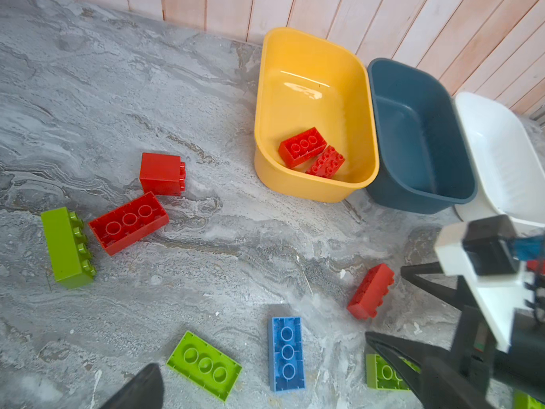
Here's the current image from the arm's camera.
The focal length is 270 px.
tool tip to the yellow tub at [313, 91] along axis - 43.1 centimetres.
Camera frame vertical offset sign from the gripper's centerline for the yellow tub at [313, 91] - Up.
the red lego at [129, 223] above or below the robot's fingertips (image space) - Above.
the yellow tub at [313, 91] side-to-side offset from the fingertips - Right by 3.6 centimetres.
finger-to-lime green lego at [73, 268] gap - 23.3 centimetres.
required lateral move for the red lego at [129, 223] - Left.
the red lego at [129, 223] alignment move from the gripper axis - Left by 16.9 centimetres and down by 3.9 centimetres.
